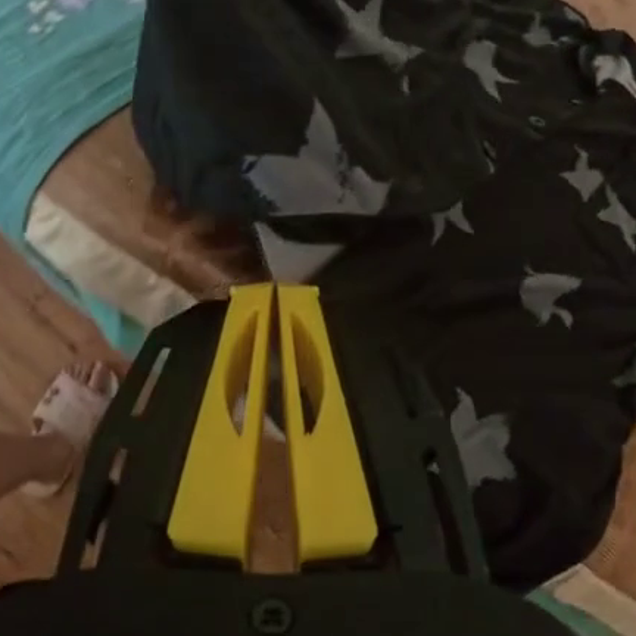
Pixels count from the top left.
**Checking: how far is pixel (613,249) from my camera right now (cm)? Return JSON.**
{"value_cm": 33.9}

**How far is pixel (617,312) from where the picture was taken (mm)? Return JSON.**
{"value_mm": 323}

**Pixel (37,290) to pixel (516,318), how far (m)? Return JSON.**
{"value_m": 0.848}

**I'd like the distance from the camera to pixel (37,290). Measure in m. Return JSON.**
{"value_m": 0.728}

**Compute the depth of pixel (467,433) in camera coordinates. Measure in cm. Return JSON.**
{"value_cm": 25.4}

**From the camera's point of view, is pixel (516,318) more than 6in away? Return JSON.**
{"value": true}

